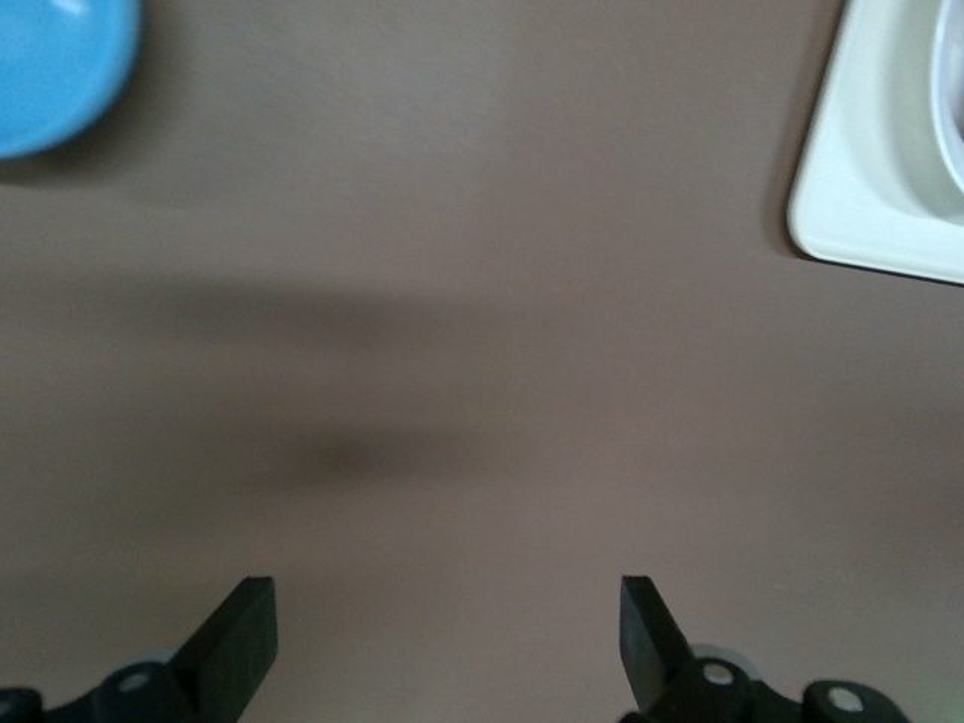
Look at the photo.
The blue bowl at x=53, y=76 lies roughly 27 centimeters from the fingertips.
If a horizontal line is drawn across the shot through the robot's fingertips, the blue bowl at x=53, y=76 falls above it.
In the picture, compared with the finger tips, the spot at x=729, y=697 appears lower.
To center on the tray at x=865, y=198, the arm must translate right.
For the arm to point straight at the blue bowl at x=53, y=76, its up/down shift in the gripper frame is 18 centimeters up.
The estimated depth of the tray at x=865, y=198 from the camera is 39 centimeters.
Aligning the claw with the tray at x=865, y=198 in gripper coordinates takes 27 centimeters right and 16 centimeters up.
